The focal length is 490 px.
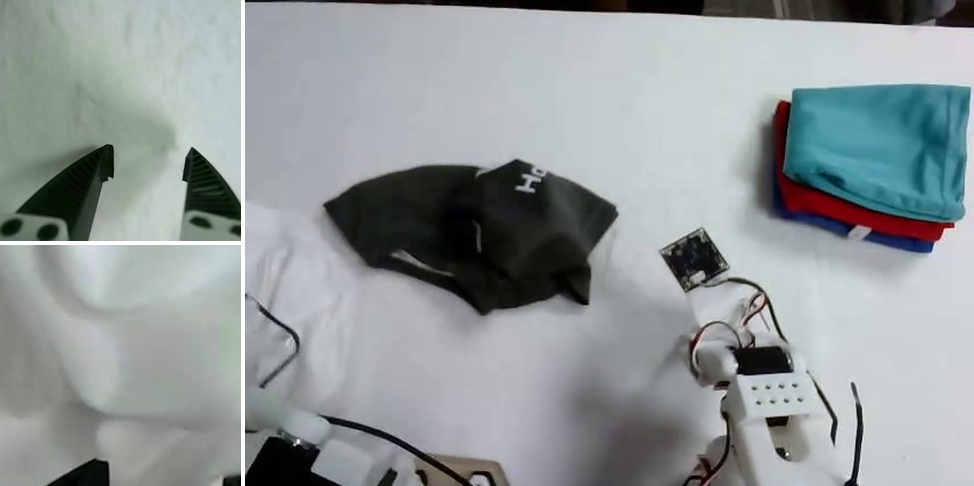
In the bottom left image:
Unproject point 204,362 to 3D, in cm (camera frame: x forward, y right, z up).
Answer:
(12.8, 2.2, 0.1)

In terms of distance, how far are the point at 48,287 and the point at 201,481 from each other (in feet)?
0.223

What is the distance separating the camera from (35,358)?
14.9 cm

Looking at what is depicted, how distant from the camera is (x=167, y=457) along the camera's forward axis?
0.140 metres

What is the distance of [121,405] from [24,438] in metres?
0.039

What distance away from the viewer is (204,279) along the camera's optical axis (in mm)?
130

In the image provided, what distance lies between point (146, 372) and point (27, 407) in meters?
0.043

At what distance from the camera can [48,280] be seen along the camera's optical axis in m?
0.137

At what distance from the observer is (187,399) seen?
0.131m

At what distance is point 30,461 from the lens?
0.157 metres

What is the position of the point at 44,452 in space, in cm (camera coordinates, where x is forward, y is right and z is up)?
(15.5, -2.4, -2.8)

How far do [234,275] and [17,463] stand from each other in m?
0.088

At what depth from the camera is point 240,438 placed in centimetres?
12.9

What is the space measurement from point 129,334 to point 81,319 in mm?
14

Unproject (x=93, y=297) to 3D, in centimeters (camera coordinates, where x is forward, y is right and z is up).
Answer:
(13.6, -0.7, 1.8)

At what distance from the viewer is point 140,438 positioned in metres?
0.141

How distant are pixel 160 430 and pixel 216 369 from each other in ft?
0.083

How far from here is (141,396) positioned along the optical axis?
0.135 m
